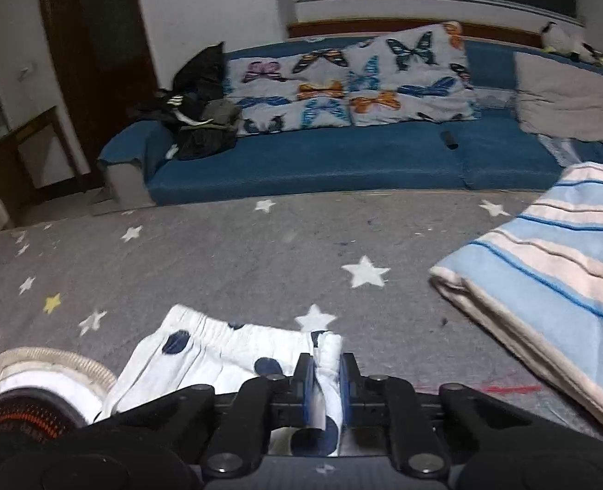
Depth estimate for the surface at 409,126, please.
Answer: 1297 mm
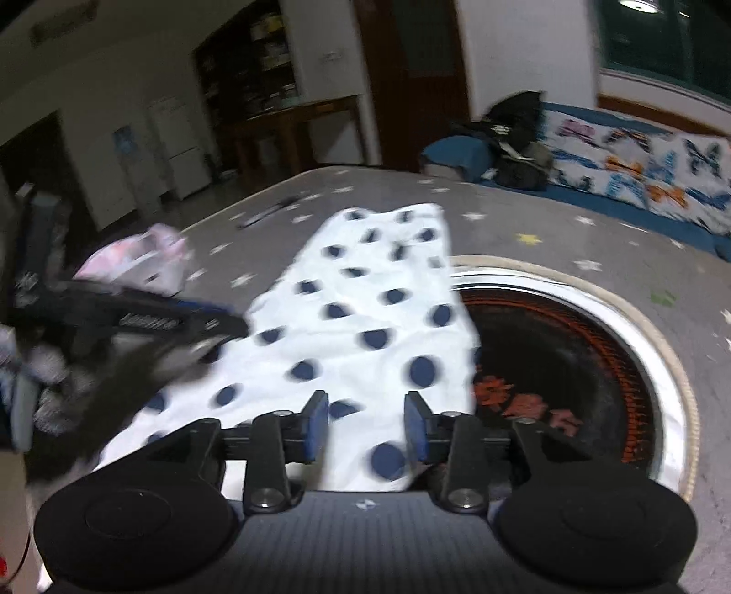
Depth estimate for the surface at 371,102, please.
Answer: 2179 mm
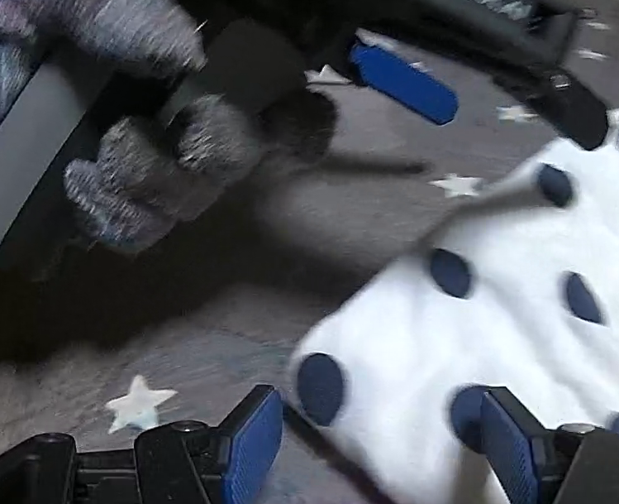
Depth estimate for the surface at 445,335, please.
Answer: 189 mm
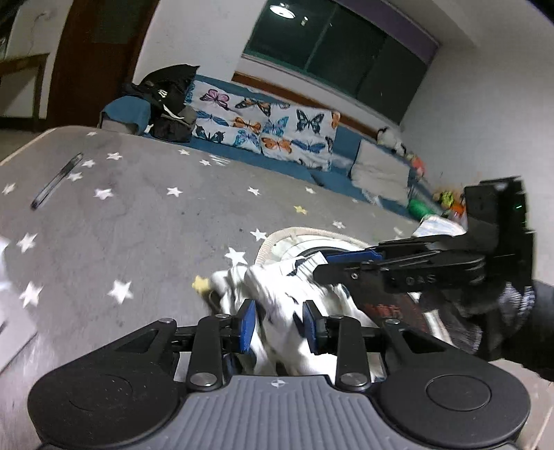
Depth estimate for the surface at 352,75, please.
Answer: 2346 mm
